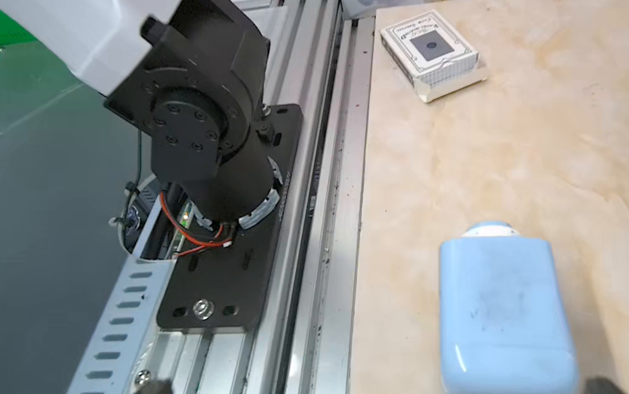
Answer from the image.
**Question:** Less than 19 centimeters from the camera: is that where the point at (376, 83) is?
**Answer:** no

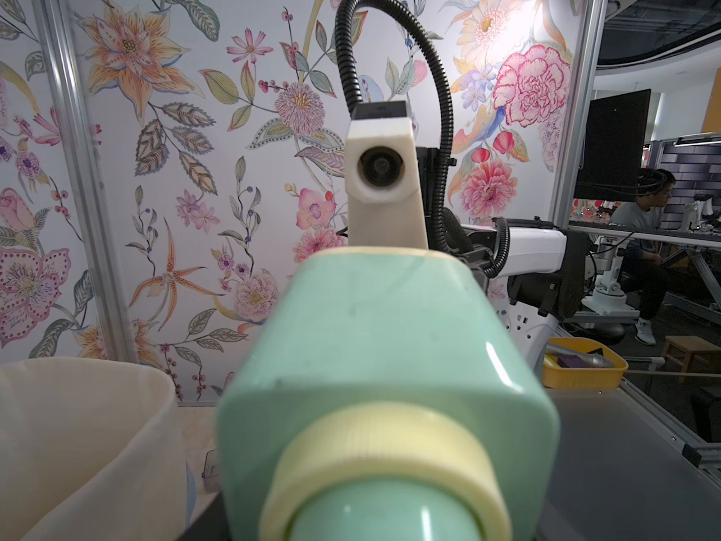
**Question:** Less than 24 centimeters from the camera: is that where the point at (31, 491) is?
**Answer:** no

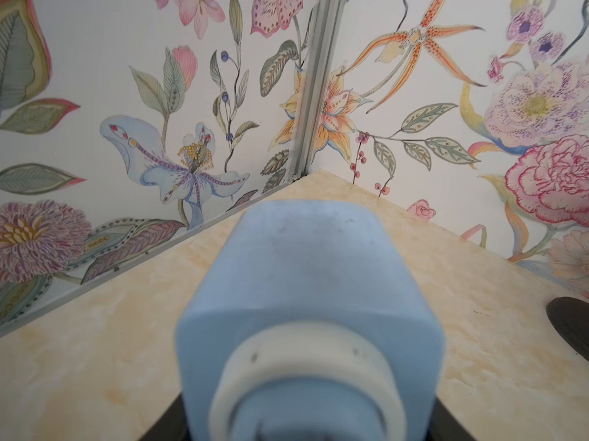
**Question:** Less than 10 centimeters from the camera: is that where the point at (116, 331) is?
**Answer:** no

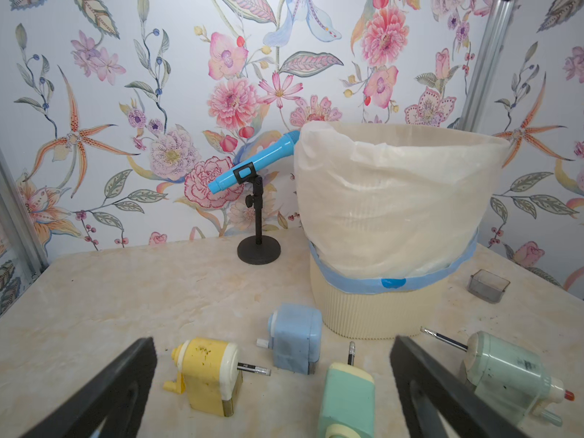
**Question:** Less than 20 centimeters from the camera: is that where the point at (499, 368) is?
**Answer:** no

